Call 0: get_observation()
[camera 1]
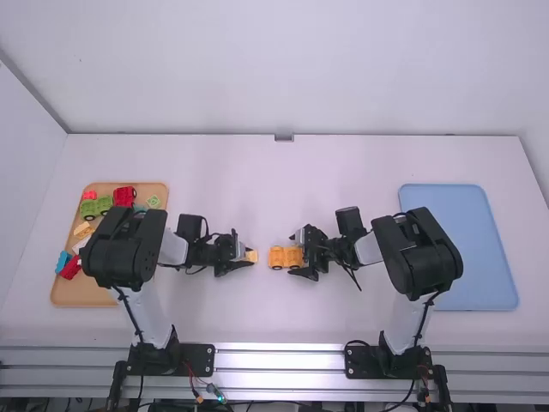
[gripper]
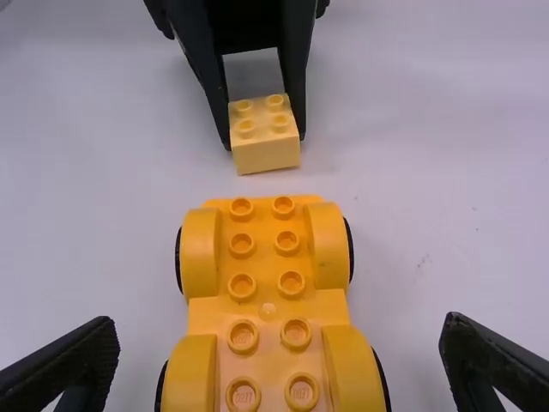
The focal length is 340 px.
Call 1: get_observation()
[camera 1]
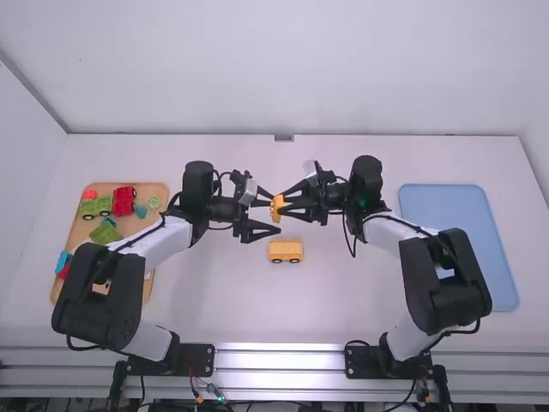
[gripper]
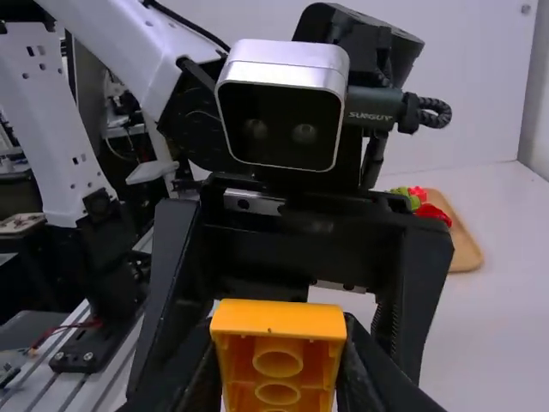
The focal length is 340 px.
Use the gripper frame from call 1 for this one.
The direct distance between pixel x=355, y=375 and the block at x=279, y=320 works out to 20 millimetres.
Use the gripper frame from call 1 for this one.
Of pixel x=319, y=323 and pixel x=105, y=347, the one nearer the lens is pixel x=319, y=323.
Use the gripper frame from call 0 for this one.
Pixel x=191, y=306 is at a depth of 109 millimetres.
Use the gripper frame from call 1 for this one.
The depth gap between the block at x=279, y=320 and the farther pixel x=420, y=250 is 51 millimetres.
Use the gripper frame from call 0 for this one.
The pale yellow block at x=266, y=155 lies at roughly 162 millimetres from the camera.
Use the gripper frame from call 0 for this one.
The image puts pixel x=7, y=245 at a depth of 149 millimetres.
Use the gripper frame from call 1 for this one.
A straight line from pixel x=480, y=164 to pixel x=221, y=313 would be 846 millimetres long.
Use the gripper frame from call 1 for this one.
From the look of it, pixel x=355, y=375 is 70 millimetres from the camera.
